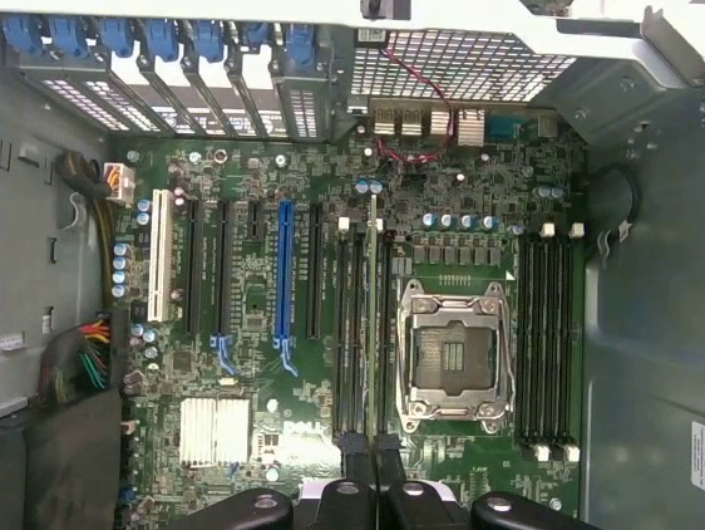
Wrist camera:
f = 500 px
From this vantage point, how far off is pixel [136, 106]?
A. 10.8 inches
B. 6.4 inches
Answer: A.
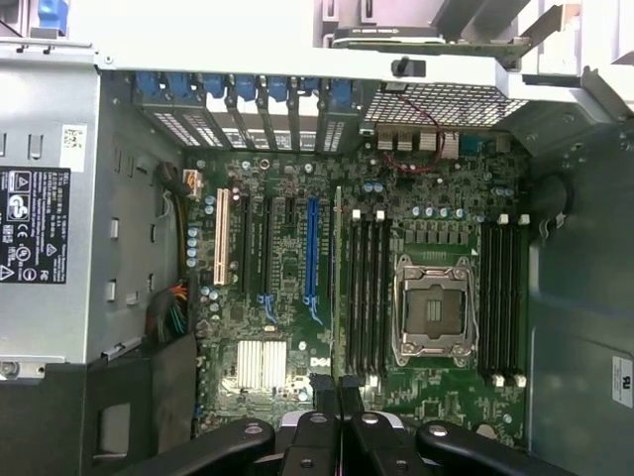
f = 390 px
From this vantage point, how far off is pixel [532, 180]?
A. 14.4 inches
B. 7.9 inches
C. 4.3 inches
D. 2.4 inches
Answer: A.
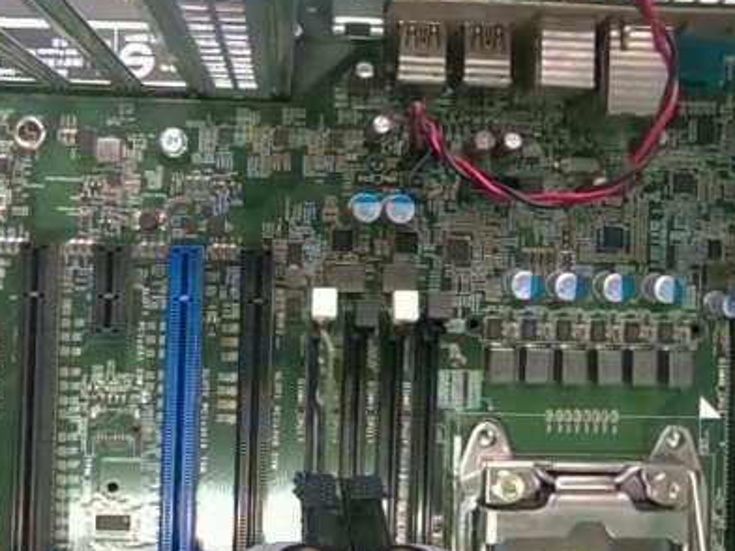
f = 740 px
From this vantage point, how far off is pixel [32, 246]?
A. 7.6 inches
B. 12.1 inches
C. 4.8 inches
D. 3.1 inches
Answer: A.
